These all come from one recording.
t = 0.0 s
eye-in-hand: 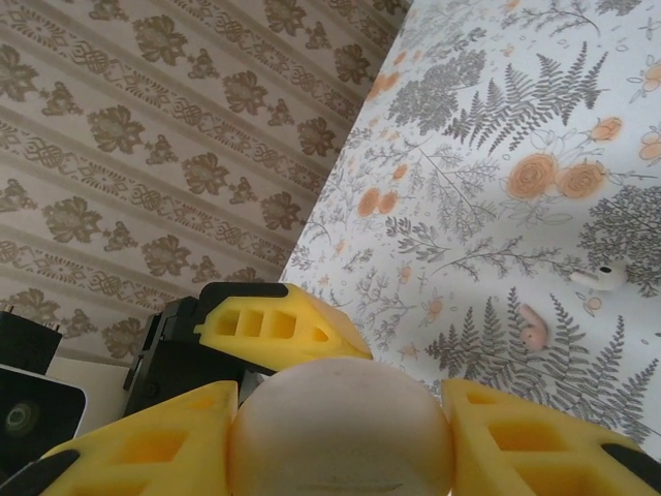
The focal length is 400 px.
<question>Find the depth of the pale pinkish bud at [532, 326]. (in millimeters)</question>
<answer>about 267 millimetres</answer>
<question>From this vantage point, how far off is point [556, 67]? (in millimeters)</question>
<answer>about 338 millimetres</answer>
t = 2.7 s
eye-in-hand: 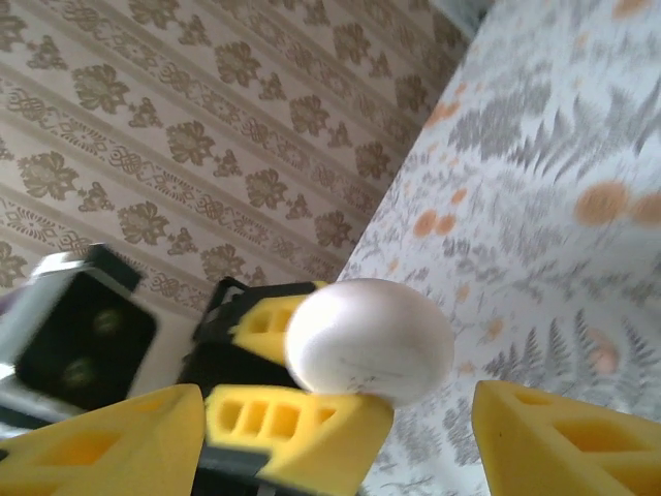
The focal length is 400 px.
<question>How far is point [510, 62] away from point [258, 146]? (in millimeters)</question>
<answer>about 383 millimetres</answer>
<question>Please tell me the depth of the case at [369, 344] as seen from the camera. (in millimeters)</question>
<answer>about 101 millimetres</answer>
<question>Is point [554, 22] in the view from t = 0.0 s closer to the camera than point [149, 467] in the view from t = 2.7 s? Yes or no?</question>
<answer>no</answer>
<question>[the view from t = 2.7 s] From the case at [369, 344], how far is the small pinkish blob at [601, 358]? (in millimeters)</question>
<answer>about 239 millimetres</answer>
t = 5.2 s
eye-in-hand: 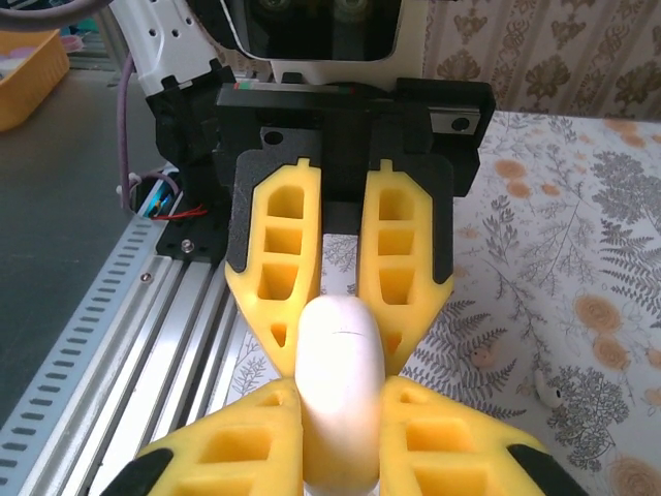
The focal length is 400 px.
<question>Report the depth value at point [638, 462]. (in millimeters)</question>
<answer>about 291 millimetres</answer>
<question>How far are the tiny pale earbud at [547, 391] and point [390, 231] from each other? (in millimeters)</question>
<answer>about 278 millimetres</answer>
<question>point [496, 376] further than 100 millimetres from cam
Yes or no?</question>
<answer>yes</answer>
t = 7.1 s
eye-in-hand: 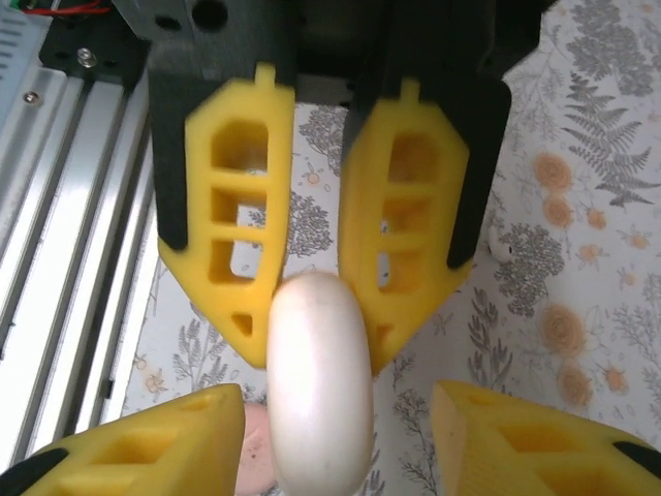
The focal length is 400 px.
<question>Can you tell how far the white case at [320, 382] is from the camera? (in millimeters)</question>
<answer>about 68 millimetres</answer>
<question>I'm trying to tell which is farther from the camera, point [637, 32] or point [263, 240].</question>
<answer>point [637, 32]</answer>
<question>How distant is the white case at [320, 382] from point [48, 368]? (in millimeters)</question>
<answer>about 252 millimetres</answer>
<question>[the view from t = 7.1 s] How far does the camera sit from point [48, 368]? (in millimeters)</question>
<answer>about 244 millimetres</answer>
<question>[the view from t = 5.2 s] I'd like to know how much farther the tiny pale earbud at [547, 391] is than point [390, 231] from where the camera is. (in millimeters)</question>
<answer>about 199 millimetres</answer>
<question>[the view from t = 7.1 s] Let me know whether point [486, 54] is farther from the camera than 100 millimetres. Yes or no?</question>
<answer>no</answer>
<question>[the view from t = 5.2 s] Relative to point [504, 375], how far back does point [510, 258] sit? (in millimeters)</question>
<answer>about 83 millimetres</answer>
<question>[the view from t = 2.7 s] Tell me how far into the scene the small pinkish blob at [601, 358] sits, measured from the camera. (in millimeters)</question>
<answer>about 264 millimetres</answer>
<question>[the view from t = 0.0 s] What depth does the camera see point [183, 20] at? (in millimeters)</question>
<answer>about 573 millimetres</answer>
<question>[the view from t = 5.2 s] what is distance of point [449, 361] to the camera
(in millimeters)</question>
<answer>about 343 millimetres</answer>
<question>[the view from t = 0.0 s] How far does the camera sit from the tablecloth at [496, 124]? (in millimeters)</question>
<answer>about 370 millimetres</answer>
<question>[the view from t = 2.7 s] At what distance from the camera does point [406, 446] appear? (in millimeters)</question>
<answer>about 364 millimetres</answer>
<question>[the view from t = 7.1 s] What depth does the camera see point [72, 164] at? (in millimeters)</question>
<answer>about 289 millimetres</answer>
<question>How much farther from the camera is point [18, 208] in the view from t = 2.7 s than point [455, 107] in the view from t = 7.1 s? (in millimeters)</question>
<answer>470 millimetres</answer>
